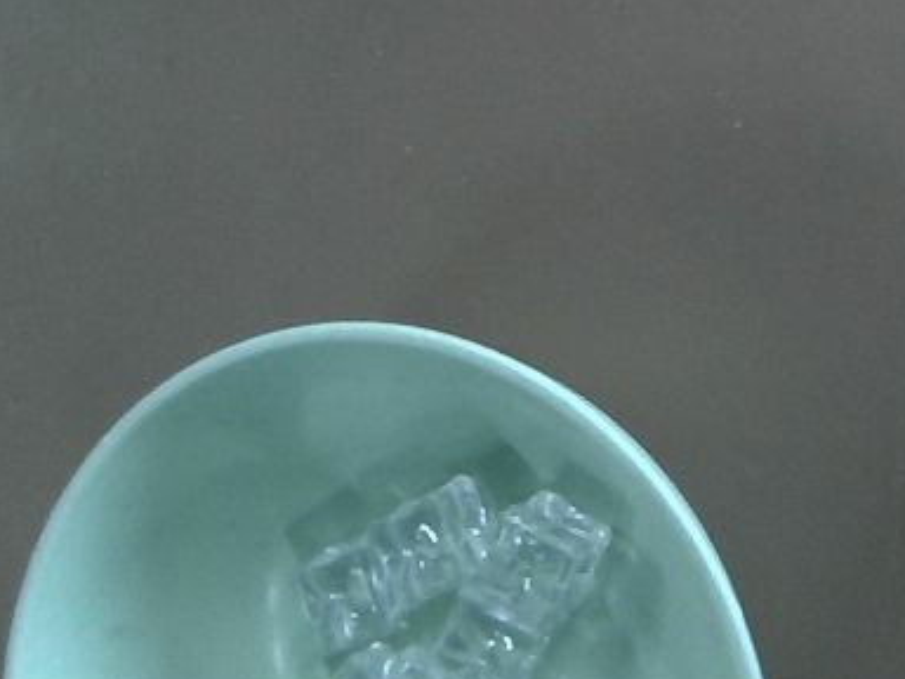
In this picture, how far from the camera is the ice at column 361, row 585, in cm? 22.6
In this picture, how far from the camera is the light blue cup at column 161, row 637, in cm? 21.5
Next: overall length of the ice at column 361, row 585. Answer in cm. 4.3
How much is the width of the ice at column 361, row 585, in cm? 1.9
